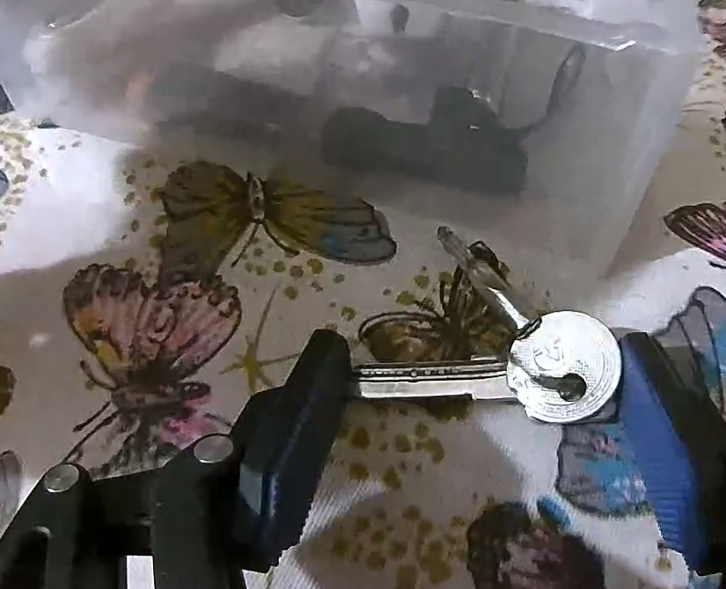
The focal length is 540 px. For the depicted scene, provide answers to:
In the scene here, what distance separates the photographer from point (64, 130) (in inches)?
7.63

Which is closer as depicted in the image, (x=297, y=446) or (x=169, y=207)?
(x=297, y=446)

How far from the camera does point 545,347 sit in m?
0.116

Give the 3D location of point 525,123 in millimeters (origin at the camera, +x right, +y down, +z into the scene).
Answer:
(34, -36, 108)

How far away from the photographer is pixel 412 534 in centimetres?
11.0

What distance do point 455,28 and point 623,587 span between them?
0.399 ft

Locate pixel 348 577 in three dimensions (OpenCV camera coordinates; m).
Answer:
(-0.006, 0.061, 0.107)

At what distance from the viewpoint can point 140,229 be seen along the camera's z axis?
16.3 cm

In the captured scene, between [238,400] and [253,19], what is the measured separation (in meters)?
0.090

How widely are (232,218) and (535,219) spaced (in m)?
0.088

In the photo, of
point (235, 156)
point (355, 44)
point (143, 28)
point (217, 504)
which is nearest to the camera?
point (217, 504)

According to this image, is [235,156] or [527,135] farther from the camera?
[235,156]

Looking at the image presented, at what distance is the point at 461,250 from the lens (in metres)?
0.146

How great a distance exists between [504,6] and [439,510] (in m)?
0.104

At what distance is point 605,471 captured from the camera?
0.363 ft

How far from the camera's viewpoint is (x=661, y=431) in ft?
0.264

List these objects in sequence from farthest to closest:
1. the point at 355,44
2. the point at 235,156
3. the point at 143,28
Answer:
the point at 235,156 > the point at 143,28 > the point at 355,44

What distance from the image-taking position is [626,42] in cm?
8.0

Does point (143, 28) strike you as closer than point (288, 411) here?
No

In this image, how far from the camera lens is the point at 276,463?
80 mm

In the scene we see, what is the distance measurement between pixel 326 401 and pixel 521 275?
0.067 meters

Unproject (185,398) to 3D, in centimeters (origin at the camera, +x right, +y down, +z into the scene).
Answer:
(-4.6, 2.7, 13.3)

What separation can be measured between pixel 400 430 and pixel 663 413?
60 mm
